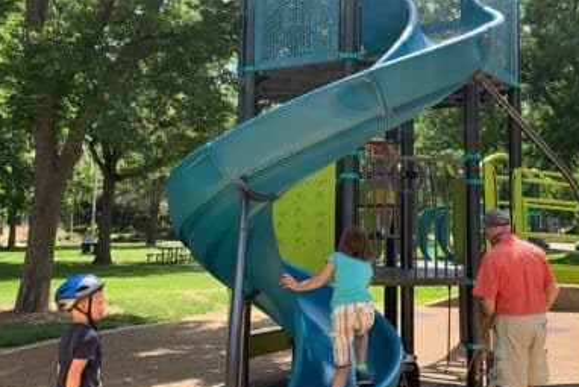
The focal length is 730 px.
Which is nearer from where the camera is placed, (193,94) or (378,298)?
(193,94)

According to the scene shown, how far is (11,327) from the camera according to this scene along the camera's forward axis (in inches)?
492

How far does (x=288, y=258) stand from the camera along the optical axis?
6934 mm

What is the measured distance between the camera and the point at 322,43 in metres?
6.77

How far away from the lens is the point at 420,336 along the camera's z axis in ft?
39.8

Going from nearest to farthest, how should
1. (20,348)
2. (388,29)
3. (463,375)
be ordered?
(388,29), (463,375), (20,348)

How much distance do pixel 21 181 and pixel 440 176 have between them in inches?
962

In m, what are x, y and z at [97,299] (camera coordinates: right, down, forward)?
(-1.05, 0.58, 4.15)

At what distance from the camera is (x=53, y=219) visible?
1387cm

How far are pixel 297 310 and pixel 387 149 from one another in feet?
8.14

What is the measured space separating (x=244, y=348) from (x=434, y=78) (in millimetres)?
3859

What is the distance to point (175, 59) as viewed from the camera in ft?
42.8

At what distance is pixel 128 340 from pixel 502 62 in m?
7.17

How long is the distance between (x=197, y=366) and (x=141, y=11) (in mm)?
6015

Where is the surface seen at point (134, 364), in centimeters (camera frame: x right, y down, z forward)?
(-193, 214, 941)

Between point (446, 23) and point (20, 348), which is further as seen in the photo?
point (20, 348)

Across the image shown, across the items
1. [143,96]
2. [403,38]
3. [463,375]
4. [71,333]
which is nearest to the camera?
[71,333]

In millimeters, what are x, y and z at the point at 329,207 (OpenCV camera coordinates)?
(380, 127, 6810)

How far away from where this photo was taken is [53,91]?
1209 centimetres

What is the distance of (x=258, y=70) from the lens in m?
7.49

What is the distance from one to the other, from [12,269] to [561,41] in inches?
807

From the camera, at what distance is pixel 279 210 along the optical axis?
700 cm

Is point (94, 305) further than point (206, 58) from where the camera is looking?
No
